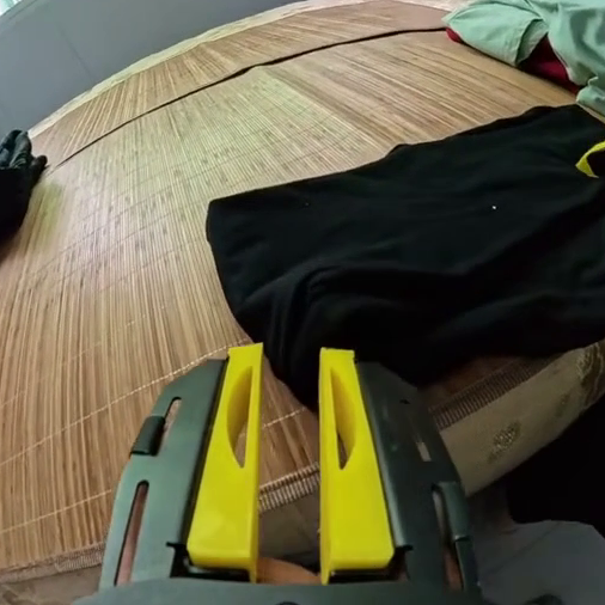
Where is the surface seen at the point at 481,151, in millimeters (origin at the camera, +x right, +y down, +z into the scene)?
(195, -171, 329)

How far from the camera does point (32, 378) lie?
0.295m

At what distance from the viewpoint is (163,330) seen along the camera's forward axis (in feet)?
0.935

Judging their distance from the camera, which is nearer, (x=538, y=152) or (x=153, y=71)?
(x=538, y=152)

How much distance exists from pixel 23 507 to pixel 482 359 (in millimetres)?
411

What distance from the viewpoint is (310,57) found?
0.672 meters

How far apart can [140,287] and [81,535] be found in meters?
0.240

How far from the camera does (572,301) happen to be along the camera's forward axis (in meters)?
0.187

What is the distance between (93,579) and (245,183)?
433 mm

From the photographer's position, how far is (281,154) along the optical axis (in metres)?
0.421

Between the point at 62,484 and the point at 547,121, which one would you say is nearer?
the point at 62,484

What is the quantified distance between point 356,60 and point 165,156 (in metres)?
0.439

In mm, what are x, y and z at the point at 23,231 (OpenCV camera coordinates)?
(-543, -164, 527)

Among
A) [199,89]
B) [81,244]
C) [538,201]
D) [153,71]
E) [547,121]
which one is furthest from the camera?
[153,71]

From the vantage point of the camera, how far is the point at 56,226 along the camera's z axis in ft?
1.585

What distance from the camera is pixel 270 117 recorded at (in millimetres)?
501

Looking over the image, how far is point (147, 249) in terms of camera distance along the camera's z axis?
0.362 m

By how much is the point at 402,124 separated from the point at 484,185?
18.1cm

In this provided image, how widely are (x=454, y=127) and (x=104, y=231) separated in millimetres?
487

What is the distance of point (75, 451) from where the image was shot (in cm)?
23.1

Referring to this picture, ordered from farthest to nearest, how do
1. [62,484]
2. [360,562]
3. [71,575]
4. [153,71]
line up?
[153,71], [62,484], [71,575], [360,562]

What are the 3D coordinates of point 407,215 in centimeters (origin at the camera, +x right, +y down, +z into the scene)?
(8.9, -7.5, 28.0)

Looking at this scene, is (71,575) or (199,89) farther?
(199,89)
